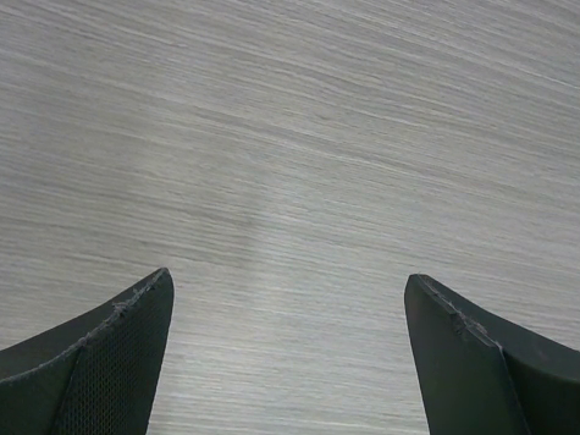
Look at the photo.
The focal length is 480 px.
Operator: Distance from camera: which is greater, pixel (559,292) or pixel (81,431)?
Robot: As for pixel (559,292) and pixel (81,431), the farther away is pixel (559,292).
Operator: How much is the distance from pixel (81,431) to pixel (292,193) (cm)?
Robot: A string stretched from pixel (81,431) to pixel (292,193) would measure 26.4 centimetres.
Operator: what is distance of pixel (292,193) to the camera
Answer in cm.
Robot: In camera coordinates, pixel (292,193) has a depth of 34.0 centimetres.
Operator: what depth is pixel (565,280) at
Answer in cm.
Robot: Pixel (565,280) appears at a camera distance of 39.6 centimetres.
Operator: the depth at pixel (402,28) (cm)?
Robot: Seen from the camera, pixel (402,28) lies at a depth of 35.7 centimetres.
